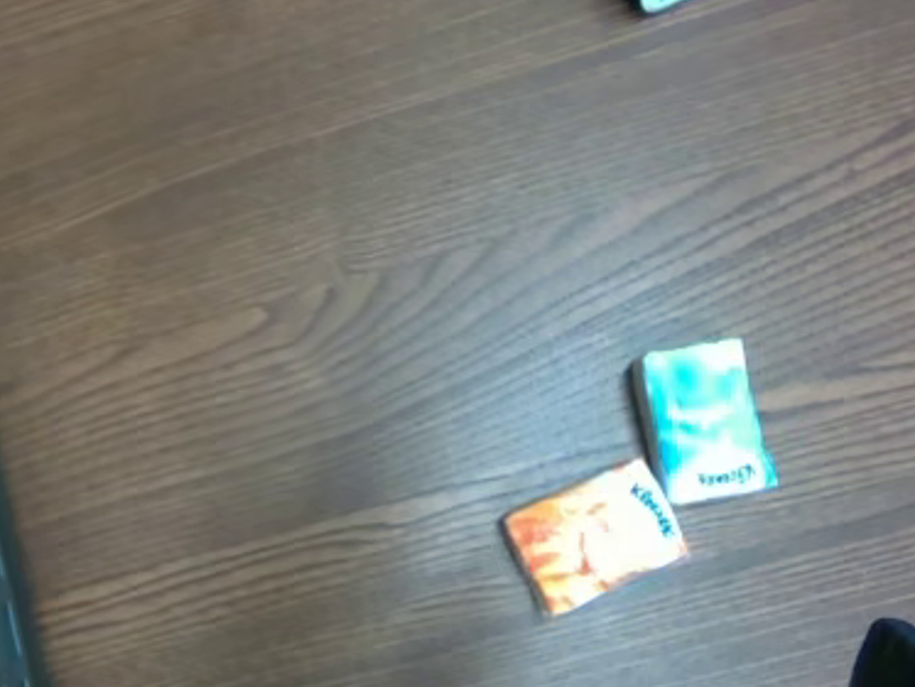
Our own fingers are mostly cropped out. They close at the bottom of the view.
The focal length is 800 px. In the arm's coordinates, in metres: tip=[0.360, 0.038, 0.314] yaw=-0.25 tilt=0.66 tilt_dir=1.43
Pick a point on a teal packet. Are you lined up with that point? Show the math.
Teal packet: at (712, 462)
Where the gripper would land, going straight down: (426, 575)
Error right in the image: about 0.136 m
Error up in the image: about 0.054 m
Image right, in the arm's axes = (cos(yaw), sin(yaw)) = (cos(-0.25), sin(-0.25)) = (0.969, -0.247)
Image up, in the arm's axes = (-sin(yaw), cos(yaw)) = (0.247, 0.969)
Move = error right * image right + error up * image up = 0.136 * (0.969, -0.247) + 0.054 * (0.247, 0.969) = (0.145, 0.019) m
New position = tip + move = (0.360, 0.038) + (0.145, 0.019) = (0.505, 0.057) m
Distance to move = sqrt(0.145^2 + 0.019^2) = 0.146 m
Lined up (within 0.02 m)? 0.146 >= 0.02, so no
